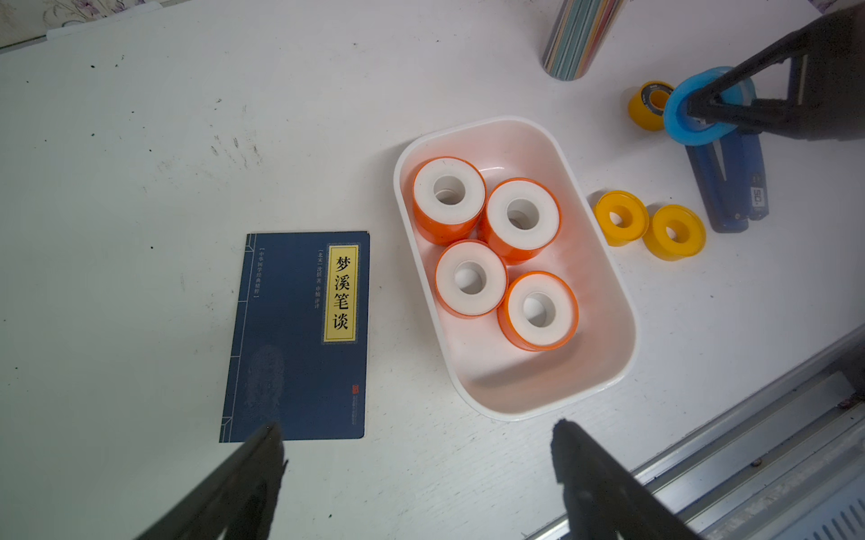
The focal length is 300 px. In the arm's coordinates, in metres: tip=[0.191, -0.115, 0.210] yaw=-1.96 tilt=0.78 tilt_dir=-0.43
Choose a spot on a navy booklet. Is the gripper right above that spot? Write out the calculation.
Navy booklet: pixel (299, 336)
Where the gripper would land: (419, 392)
Gap right in the picture ~ -0.114 m
Gap up in the picture ~ 0.047 m
Picture right, in the arm's axes = (cos(yaw), sin(yaw)) = (cos(-1.96), sin(-1.96)) = (-0.379, -0.925)
Picture up, in the arm's axes = (-sin(yaw), cos(yaw)) = (0.925, -0.379)
Move = gap right * picture right + gap up * picture up = -0.114 * (-0.379, -0.925) + 0.047 * (0.925, -0.379) = (0.087, 0.088) m
Target = tip + move = (0.191, -0.115) + (0.087, 0.088) = (0.278, -0.027) m
Distance to move = sqrt(0.087**2 + 0.088**2) = 0.124 m
Lined up (within 0.02 m)? 0.124 >= 0.02, so no
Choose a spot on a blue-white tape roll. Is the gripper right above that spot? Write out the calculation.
Blue-white tape roll: pixel (679, 123)
Where the gripper would land: (419, 392)
Gap right in the picture ~ 0.233 m
Gap up in the picture ~ 0.218 m
Picture right, in the arm's axes = (cos(yaw), sin(yaw)) = (cos(-1.96), sin(-1.96)) = (-0.379, -0.925)
Picture up, in the arm's axes = (-sin(yaw), cos(yaw)) = (0.925, -0.379)
Move = gap right * picture right + gap up * picture up = 0.233 * (-0.379, -0.925) + 0.218 * (0.925, -0.379) = (0.113, -0.298) m
Target = tip + move = (0.191, -0.115) + (0.113, -0.298) = (0.304, -0.413) m
Distance to move = sqrt(0.113**2 + (-0.298)**2) = 0.319 m
Lined up (within 0.02 m)? 0.319 >= 0.02, so no
